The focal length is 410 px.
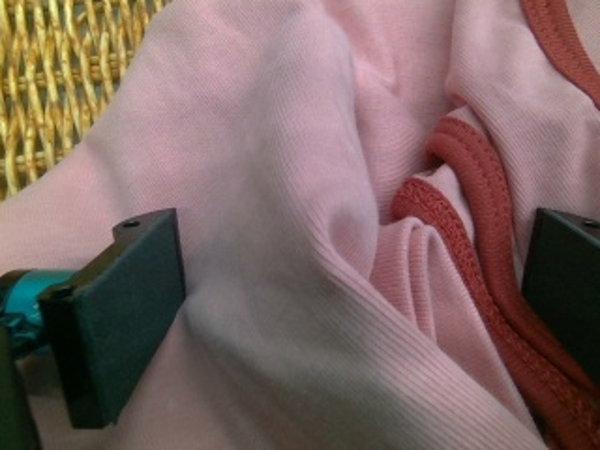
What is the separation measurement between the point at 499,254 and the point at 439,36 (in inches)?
3.22

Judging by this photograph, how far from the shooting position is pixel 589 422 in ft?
0.262

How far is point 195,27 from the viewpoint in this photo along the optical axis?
0.126m

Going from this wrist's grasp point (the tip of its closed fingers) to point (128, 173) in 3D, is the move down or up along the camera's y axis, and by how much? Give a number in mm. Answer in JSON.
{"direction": "up", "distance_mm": 22}

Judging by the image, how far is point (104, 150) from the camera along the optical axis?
11.8cm

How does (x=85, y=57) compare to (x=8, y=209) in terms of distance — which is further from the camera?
(x=85, y=57)

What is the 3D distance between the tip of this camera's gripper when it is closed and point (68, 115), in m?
0.097

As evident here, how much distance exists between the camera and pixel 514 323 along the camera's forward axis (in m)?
0.091

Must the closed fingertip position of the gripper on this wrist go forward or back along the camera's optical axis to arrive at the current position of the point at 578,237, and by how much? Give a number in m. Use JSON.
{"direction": "back", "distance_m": 0.032}

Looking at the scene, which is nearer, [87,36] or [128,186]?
[128,186]

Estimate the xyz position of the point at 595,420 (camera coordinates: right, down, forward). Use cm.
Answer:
(6.0, 4.0, 8.0)

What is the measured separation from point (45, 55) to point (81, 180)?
60mm

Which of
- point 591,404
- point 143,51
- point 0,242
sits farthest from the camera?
point 143,51

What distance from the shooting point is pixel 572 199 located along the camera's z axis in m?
0.096

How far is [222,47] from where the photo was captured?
0.124 metres

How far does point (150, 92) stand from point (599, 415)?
0.447 feet

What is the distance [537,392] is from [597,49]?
0.331ft

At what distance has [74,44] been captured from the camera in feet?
0.477

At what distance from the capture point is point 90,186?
0.117 m

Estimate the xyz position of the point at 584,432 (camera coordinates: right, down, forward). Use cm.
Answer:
(5.8, 4.2, 8.0)

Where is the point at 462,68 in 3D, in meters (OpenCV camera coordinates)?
(0.048, -0.047, 0.119)

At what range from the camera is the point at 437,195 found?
10.1 cm

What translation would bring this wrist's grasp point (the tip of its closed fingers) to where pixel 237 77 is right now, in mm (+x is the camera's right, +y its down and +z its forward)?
(-33, -51, 8)

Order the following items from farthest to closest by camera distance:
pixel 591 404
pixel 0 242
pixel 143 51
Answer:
pixel 143 51 → pixel 0 242 → pixel 591 404

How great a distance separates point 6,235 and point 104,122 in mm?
40

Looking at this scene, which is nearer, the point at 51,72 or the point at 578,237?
the point at 578,237

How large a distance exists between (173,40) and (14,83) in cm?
6.1
